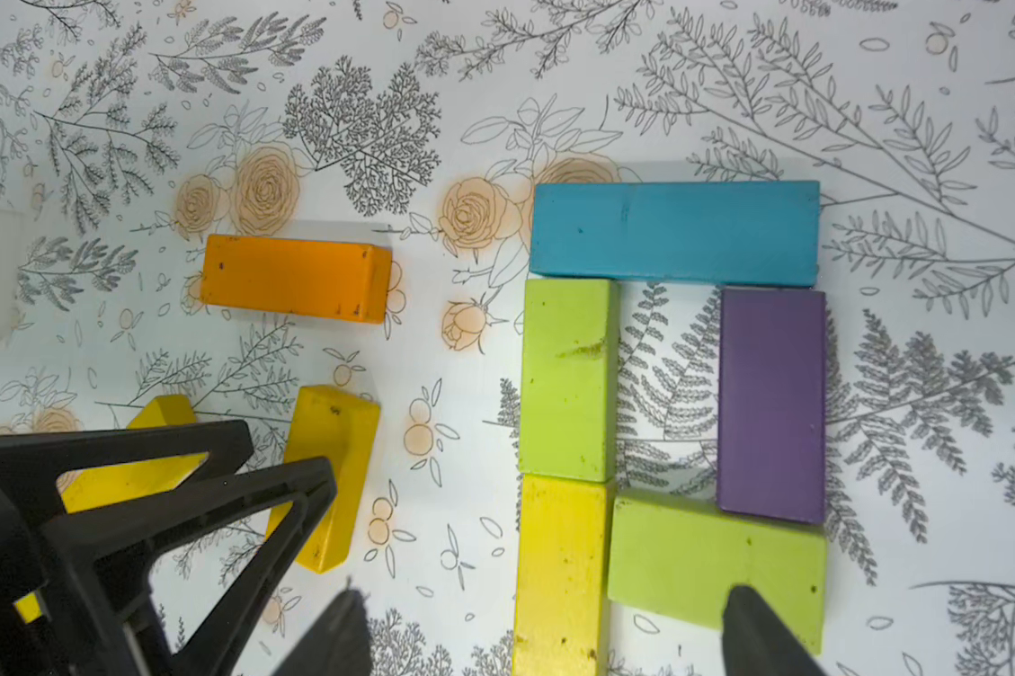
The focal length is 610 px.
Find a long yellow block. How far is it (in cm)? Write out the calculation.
Pixel: (567, 510)
Endpoints: (514, 638), (605, 644)
Size in pixels = √((605 − 514)² + (644 − 638)²) = 91 px
True size ≈ 2.9 cm
Depth = focal length × true size / size in pixels = 610 × 2.9 / 91 = 19.4 cm
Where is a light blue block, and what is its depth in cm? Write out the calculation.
Pixel: (711, 233)
Endpoints: (533, 225), (817, 234)
Size in pixels = √((817 − 533)² + (234 − 225)²) = 284 px
True size ≈ 8.7 cm
Depth = focal length × true size / size in pixels = 610 × 8.7 / 284 = 18.7 cm
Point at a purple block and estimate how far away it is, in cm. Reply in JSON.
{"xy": [771, 323], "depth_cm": 17.5}
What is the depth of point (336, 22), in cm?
26.6
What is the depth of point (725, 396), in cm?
17.8
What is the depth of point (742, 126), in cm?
19.9
